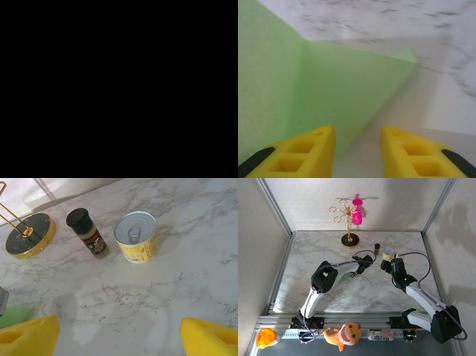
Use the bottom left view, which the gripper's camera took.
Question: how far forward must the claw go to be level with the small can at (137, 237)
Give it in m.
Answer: 0.170

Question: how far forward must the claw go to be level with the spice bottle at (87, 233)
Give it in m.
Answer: 0.188

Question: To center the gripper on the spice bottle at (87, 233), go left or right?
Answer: left

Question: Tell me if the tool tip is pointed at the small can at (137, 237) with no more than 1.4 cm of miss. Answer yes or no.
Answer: No

